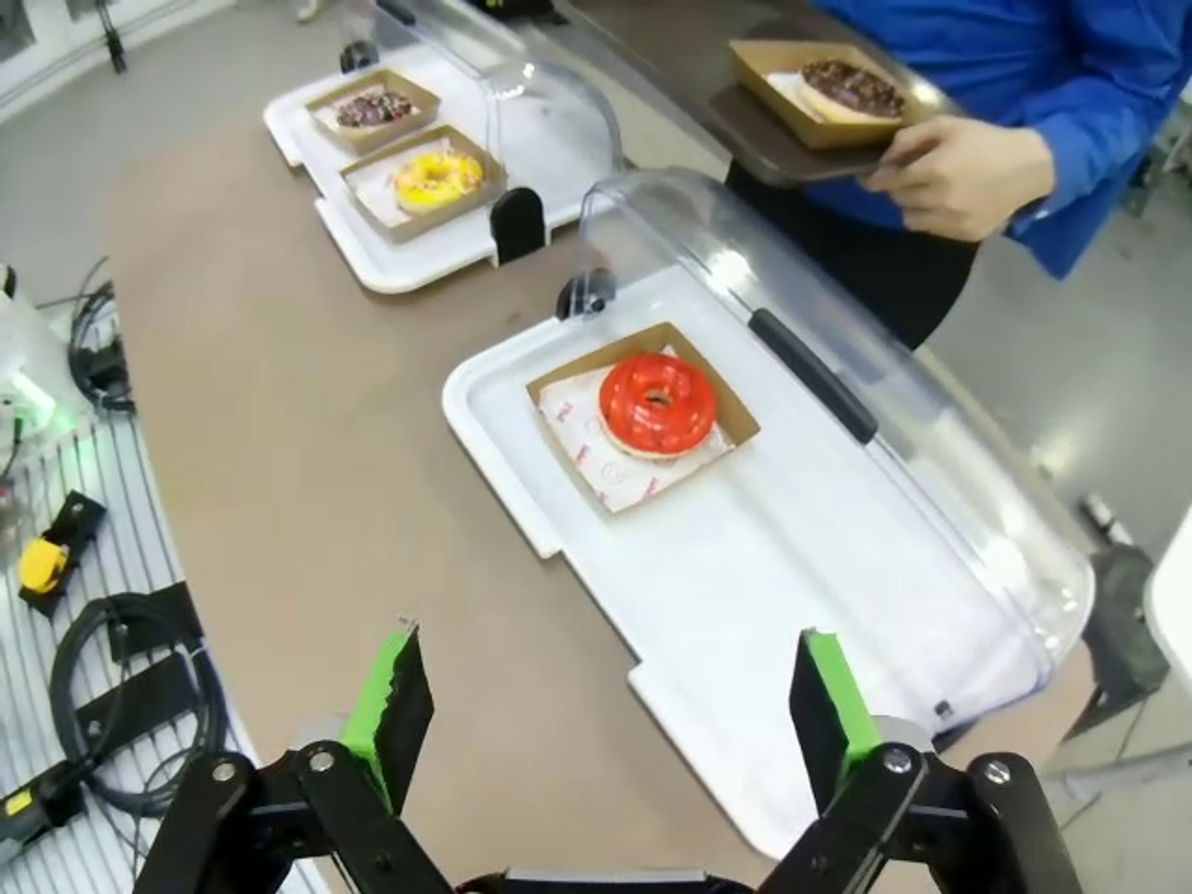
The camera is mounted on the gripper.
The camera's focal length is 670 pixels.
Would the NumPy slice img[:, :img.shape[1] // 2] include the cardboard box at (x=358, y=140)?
Yes

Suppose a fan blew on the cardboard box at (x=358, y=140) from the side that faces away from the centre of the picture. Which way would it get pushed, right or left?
Right

